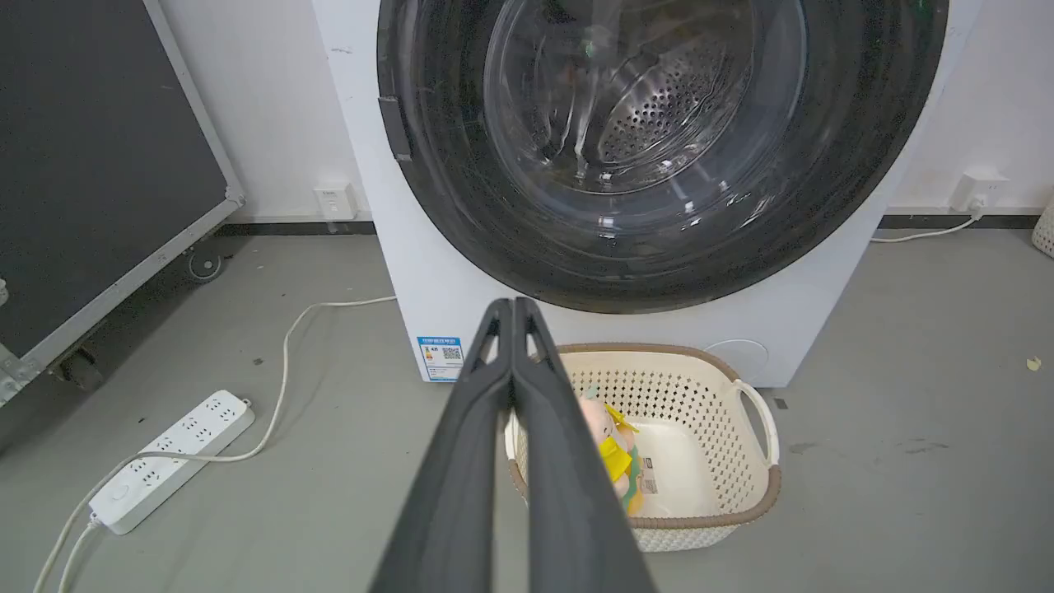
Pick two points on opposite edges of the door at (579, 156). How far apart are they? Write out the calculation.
True size ≈ 48.2 cm
Endpoints: (394, 156), (896, 156)
Size in pixels = 896 - 394 = 502 px
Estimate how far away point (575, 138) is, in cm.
46.7
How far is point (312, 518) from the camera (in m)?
0.56
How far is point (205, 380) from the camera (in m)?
0.79
